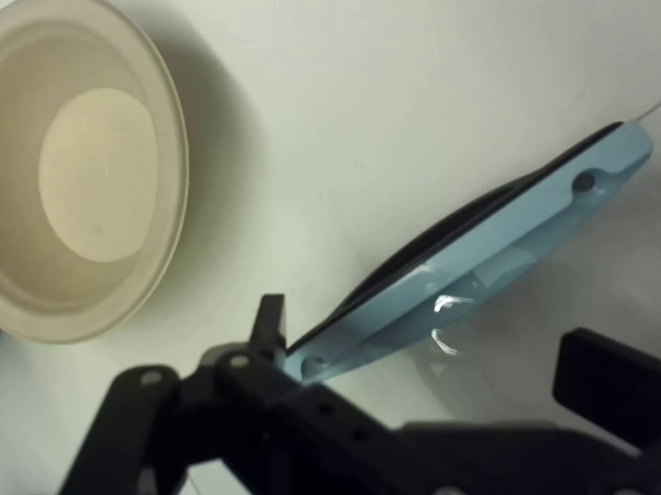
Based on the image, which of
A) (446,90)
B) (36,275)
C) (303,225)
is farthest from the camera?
(36,275)

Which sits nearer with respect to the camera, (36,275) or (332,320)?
(332,320)

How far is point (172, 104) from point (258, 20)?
0.059 m

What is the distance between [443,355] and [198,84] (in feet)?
0.529

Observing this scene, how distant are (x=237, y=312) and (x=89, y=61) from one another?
137 millimetres

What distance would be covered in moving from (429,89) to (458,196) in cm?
4.3

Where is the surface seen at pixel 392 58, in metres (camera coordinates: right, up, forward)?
(0.024, 0.075, 0.199)

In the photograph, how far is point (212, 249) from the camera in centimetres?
23.4

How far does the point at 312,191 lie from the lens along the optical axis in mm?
215

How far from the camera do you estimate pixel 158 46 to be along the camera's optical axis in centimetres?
23.9

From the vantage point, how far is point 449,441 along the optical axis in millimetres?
92

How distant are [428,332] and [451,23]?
0.116 meters

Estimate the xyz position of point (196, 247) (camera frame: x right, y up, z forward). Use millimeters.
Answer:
(-63, 0, 237)

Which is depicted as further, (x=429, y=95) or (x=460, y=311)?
(x=429, y=95)

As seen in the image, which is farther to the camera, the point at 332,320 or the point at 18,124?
the point at 18,124

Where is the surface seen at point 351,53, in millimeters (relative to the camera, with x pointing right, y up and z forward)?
(8, 79, 205)

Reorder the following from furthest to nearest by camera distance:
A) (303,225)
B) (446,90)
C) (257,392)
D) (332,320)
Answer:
(303,225) → (446,90) → (332,320) → (257,392)

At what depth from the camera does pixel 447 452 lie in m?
0.088

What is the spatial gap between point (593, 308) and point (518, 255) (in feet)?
0.175

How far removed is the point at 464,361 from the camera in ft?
0.647

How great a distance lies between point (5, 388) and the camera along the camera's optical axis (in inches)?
11.43

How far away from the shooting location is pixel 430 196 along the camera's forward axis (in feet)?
0.647

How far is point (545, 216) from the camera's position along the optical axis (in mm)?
138
